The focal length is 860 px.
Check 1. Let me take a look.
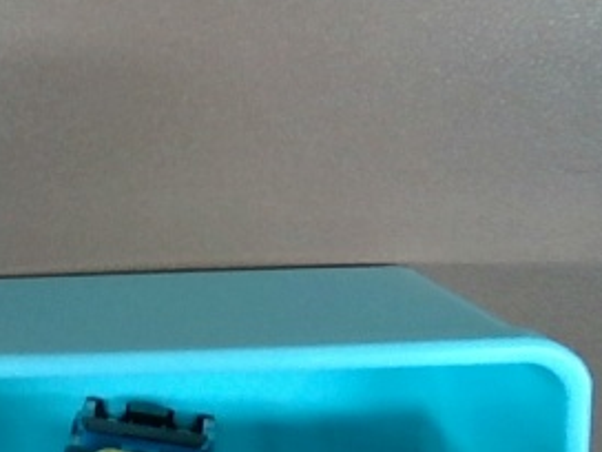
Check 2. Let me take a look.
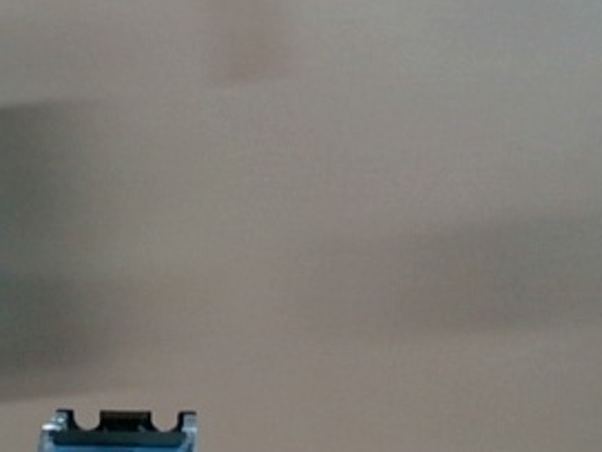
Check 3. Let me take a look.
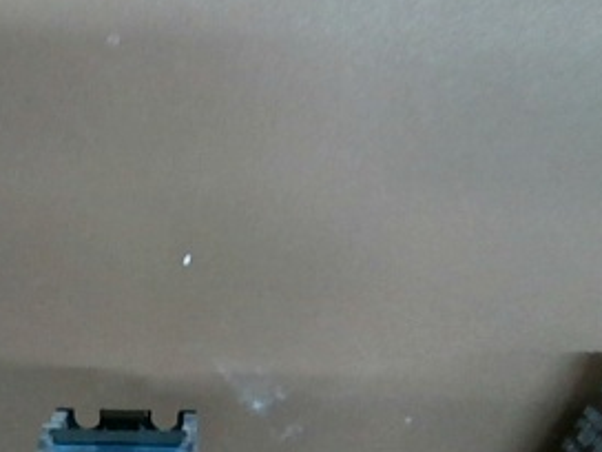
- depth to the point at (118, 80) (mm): 179
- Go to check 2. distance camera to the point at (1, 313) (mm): 300
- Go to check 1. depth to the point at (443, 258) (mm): 189
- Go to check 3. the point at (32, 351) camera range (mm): 192
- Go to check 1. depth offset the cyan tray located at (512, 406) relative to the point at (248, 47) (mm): -32
